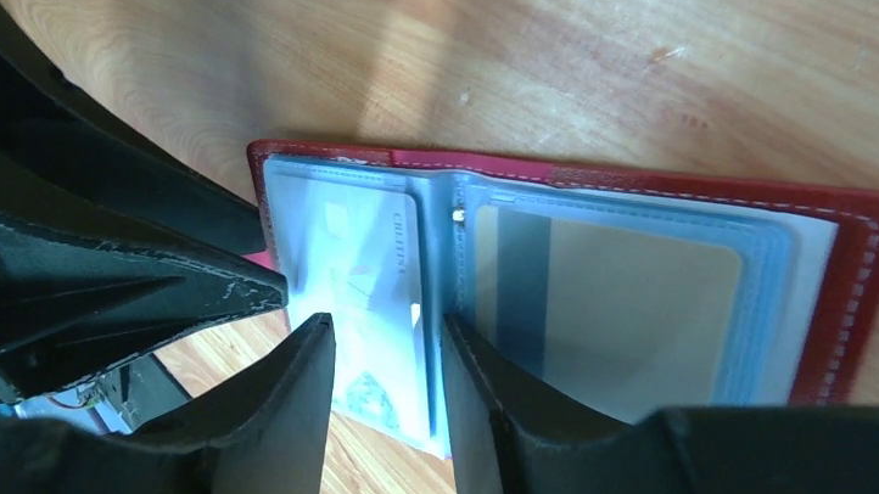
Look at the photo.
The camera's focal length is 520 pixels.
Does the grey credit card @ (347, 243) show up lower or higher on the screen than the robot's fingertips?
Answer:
higher
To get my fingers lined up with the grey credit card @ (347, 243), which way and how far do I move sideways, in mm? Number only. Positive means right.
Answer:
-7
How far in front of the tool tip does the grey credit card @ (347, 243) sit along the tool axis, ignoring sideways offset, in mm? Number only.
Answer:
20
